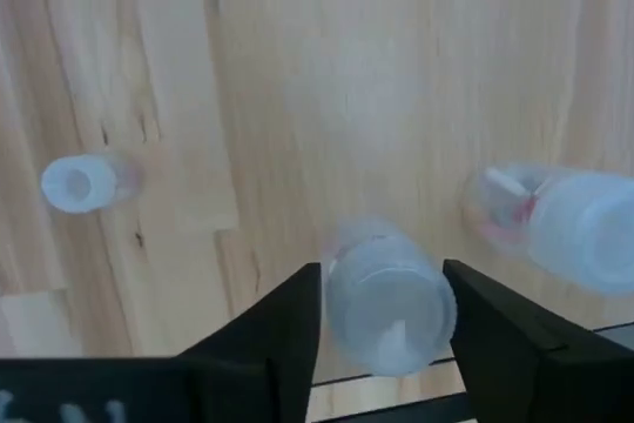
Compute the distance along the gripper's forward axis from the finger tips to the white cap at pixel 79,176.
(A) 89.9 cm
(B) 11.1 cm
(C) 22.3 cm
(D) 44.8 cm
(B)
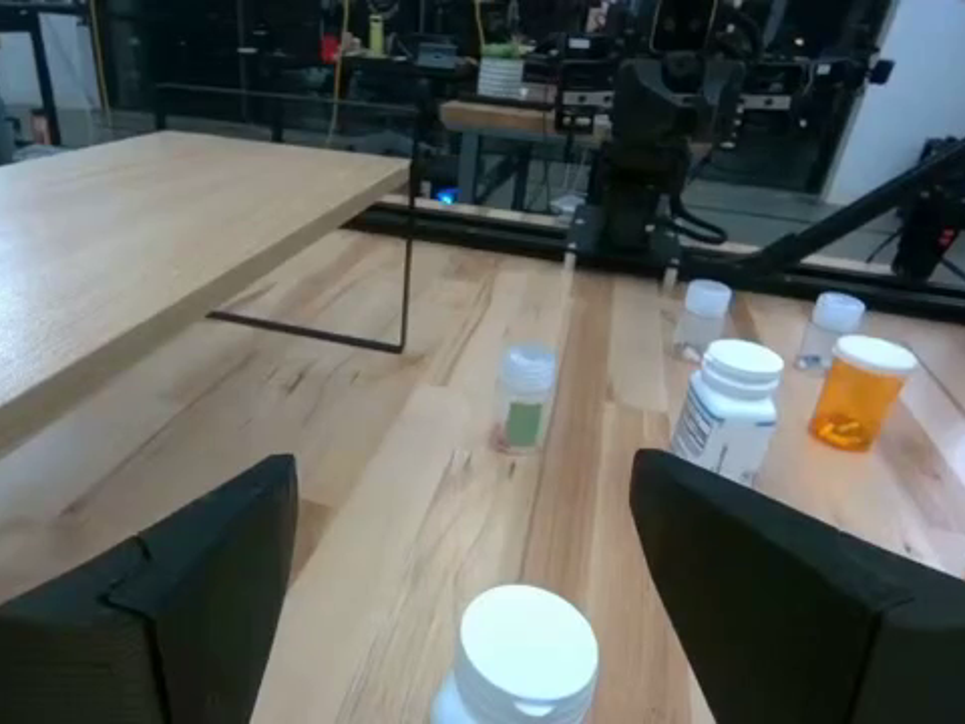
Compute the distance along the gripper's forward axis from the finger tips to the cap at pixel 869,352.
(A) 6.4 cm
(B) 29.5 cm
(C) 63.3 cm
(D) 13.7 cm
(B)
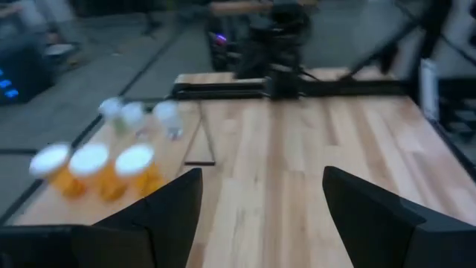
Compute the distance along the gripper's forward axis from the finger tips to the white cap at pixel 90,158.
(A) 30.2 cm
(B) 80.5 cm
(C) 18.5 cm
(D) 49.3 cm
(C)
